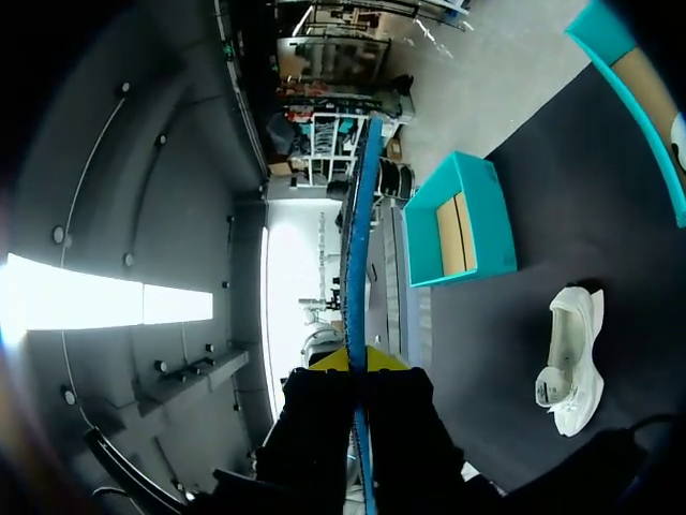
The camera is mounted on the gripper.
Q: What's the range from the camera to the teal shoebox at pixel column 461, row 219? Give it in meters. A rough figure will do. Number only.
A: 0.7
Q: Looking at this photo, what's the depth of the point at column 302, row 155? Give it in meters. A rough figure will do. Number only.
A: 3.6
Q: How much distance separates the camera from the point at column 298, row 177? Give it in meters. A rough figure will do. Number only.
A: 4.9
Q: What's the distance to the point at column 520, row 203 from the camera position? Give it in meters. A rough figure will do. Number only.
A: 0.4
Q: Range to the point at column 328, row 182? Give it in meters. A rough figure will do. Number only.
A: 4.6
